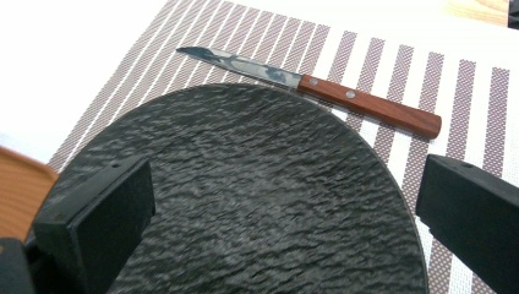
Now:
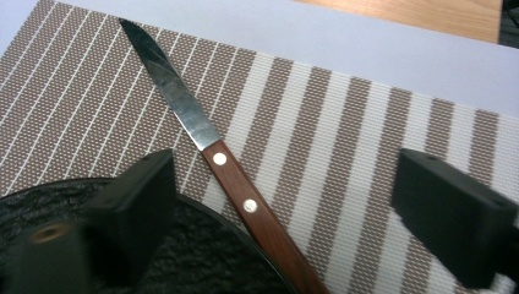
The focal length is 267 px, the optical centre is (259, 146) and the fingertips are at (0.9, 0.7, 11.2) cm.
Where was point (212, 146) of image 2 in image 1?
[304, 78]
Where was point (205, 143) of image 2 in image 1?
[297, 79]
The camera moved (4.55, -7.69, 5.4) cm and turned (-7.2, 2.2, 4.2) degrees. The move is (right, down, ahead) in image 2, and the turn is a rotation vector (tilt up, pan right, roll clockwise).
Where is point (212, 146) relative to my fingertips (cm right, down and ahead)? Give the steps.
In image 1: (304, 78)
Lens distortion: small
With the camera's turn undone = (304, 78) rotated by (7.2, -2.2, -4.2) degrees = (289, 38)
Shift in y = 38 - 146 = -108 px
Pixels from centre = 38 - 146 = -108 px
Depth = (focal length * move down - pixels from centre * move ahead) / shift = (267 * (-7.69) - (-108) * 5.4) / (-108) = (-2053.23 - (-583.2)) / (-108) = -1470.03 / (-108) = 13.6 cm
Right of the camera = (x - centre x) * depth / focal length = (212 - 259) * 13.6 / 267 = -2.4 cm
Down from the camera = (y - centre y) * depth / focal length = (146 - 146) * 13.6 / 267 = 0.0 cm
From the fingertips = (right, down, depth) - fingertips = (-2.4, 0.0, 13.6) - (0.9, 0.7, 11.2) = (-3.3, -0.7, 2.4) cm
Between the fingers? no
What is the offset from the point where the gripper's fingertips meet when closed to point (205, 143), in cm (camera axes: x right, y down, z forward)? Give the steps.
In image 1: (297, 79)
Lens distortion: small
With the camera's turn undone = (297, 79) rotated by (7.2, -2.2, -4.2) degrees = (281, 40)
Shift in y = 40 - 143 = -103 px
Pixels from centre = 40 - 146 = -106 px
Depth = (focal length * move down - pixels from centre * move ahead) / shift = (267 * (-7.69) - (-106) * 5.4) / (-103) = (-2053.23 - (-572.4)) / (-103) = -1480.83 / (-103) = 14.4 cm
Right of the camera = (x - centre x) * depth / focal length = (205 - 259) * 14.4 / 267 = -2.9 cm
Down from the camera = (y - centre y) * depth / focal length = (143 - 146) * 14.4 / 267 = -0.2 cm
From the fingertips = (right, down, depth) - fingertips = (-2.9, -0.2, 14.4) - (0.9, 0.7, 11.2) = (-3.8, -0.9, 3.2) cm
Between the fingers? no
